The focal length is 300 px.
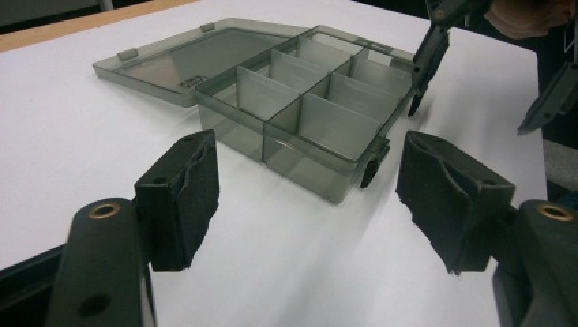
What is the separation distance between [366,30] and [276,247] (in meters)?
0.423

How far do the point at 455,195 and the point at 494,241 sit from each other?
0.046 ft

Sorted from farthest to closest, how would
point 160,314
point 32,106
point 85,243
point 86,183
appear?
point 32,106, point 86,183, point 160,314, point 85,243

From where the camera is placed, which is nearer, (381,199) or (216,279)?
(216,279)

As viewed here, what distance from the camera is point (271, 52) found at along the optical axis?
0.908 ft

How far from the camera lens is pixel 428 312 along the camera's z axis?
15.6 centimetres

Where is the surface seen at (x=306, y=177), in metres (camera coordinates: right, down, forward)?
(0.012, 0.010, 0.203)

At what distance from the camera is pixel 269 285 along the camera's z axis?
0.519 ft

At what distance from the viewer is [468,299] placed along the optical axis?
0.163 m

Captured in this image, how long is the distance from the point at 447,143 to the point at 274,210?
12.4cm

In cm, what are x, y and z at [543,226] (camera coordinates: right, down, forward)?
(5.3, 1.3, 6.2)

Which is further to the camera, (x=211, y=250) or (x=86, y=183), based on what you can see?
(x=86, y=183)

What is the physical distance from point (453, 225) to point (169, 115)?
239mm

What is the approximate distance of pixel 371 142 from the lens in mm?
187

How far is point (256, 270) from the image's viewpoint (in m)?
0.164

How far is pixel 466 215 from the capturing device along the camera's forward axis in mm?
73

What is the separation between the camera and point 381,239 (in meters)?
0.187

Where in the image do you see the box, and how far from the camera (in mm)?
(300, 102), 227 mm
